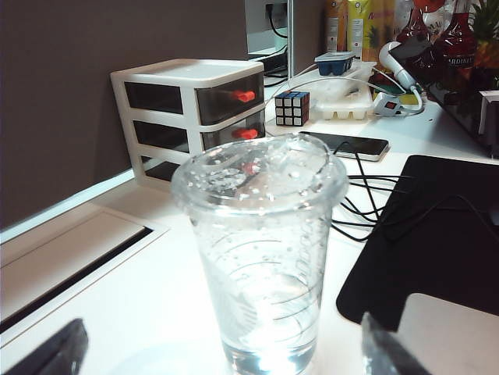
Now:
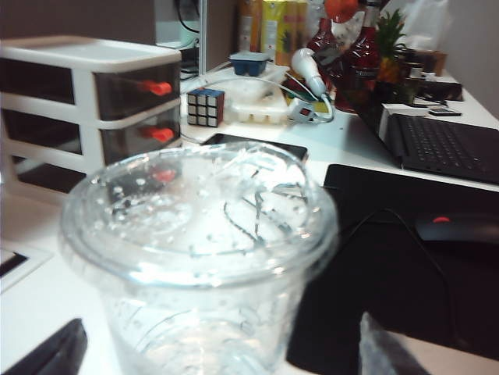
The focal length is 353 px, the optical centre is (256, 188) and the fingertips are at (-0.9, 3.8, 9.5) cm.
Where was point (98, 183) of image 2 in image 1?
[193, 162]
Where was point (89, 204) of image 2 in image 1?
[186, 174]
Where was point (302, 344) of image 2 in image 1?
[350, 297]
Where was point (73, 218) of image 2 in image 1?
[177, 182]
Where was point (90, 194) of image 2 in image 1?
[187, 169]
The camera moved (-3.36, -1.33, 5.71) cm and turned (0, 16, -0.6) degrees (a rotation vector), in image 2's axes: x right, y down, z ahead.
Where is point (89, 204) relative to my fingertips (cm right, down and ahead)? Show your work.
Same point in image 1: (186, 174)
Lens distortion: small
Without the rotation = (186, 174) rotated by (0, -16, 0.6) degrees = (75, 171)
Parallax in y = 171 - 204 = -33 px
Pixels from centre = 171 - 188 = -17 px
Depth = (focal length · move down - pixels from centre · move ahead) / parallax = (353 · (-1.33) - (-17) · 5.71) / (-33) = (-469.49 - (-97.07)) / (-33) = -372.42 / (-33) = 11.3 cm
Right of the camera = (x - centre x) · depth / focal length = (89 - 256) · 11.3 / 353 = -5.3 cm
Down from the camera = (y - centre y) · depth / focal length = (204 - 188) · 11.3 / 353 = 0.5 cm
From the fingertips = (right, down, depth) - fingertips = (-5.3, 0.5, 11.3) - (-0.9, 3.8, 9.5) = (-4.4, -3.3, 1.8) cm
Between the fingers? no
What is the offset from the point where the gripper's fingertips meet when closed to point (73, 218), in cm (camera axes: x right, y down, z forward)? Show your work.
Same point in image 1: (177, 182)
Lens distortion: small
Without the rotation = (177, 182) rotated by (0, -16, 0.6) degrees = (64, 180)
Parallax in y = 180 - 218 = -38 px
Pixels from centre = 180 - 188 = -8 px
Depth = (focal length · move down - pixels from centre · move ahead) / parallax = (353 · (-1.33) - (-8) · 5.71) / (-38) = (-469.49 - (-45.68)) / (-38) = -423.81 / (-38) = 11.2 cm
Right of the camera = (x - centre x) · depth / focal length = (73 - 256) · 11.2 / 353 = -5.8 cm
Down from the camera = (y - centre y) · depth / focal length = (218 - 188) · 11.2 / 353 = 1.0 cm
From the fingertips = (right, down, depth) - fingertips = (-5.8, 1.0, 11.2) - (-0.9, 3.8, 9.5) = (-4.9, -2.8, 1.7) cm
Between the fingers? no
